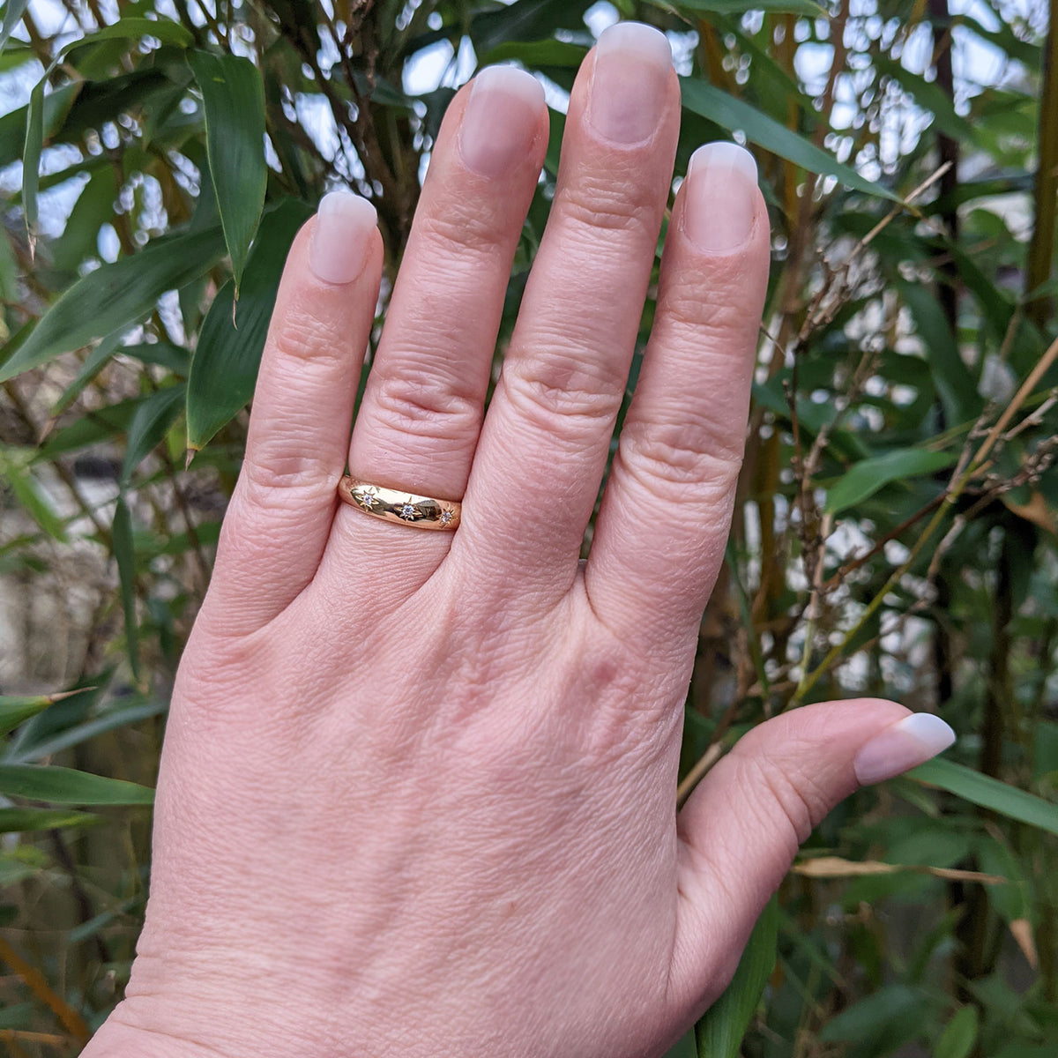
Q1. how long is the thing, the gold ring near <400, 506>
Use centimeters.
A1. 2.1 cm

